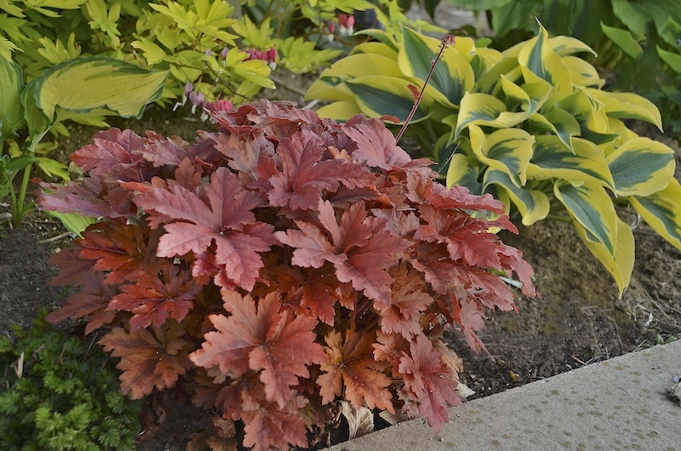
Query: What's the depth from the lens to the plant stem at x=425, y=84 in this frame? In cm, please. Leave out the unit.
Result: 94.0
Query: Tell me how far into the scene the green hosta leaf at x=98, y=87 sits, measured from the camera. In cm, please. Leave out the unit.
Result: 114.2
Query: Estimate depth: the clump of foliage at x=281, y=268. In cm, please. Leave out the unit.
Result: 88.7
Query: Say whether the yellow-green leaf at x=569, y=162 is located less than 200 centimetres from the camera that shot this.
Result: Yes
